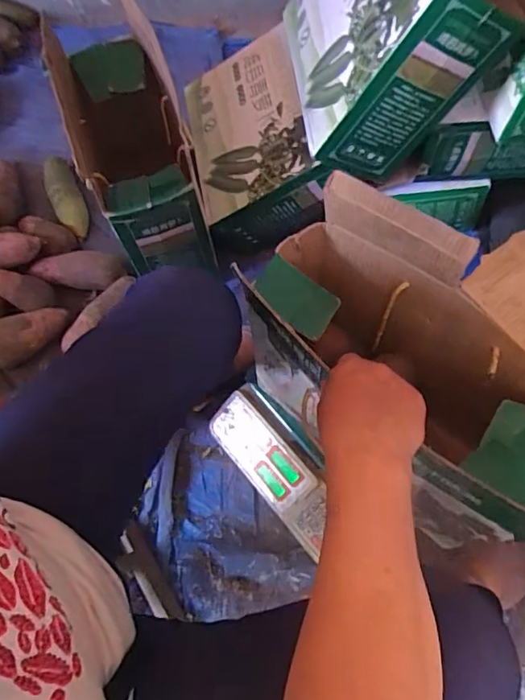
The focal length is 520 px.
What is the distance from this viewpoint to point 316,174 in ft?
2.551

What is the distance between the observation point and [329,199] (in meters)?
0.542

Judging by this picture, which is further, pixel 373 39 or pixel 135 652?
pixel 373 39

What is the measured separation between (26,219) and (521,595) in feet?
3.203

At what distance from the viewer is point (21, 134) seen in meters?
1.028

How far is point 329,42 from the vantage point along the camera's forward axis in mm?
693

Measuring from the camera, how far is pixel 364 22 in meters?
0.626

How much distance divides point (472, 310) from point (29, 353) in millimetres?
686

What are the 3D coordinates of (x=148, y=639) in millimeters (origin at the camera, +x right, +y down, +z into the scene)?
(-98, 250, 445)

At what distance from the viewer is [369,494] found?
0.322 meters

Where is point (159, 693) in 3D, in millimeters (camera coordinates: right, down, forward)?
(-82, 273, 410)

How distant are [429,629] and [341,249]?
0.426 metres

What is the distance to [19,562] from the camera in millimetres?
323

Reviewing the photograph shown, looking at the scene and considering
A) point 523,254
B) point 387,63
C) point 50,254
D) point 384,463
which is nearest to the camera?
point 384,463

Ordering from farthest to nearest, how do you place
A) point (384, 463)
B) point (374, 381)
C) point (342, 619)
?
point (374, 381) > point (384, 463) > point (342, 619)

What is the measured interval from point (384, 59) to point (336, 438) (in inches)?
18.85

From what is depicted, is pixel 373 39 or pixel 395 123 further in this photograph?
pixel 395 123

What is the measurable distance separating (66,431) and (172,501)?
0.344 metres

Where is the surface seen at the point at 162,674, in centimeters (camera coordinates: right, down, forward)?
(-8.2, 26.5, 42.1)

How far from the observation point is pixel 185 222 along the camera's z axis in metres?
0.762

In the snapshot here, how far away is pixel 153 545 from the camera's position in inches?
30.46

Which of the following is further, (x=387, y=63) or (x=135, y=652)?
(x=387, y=63)

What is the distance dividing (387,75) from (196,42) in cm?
65.6
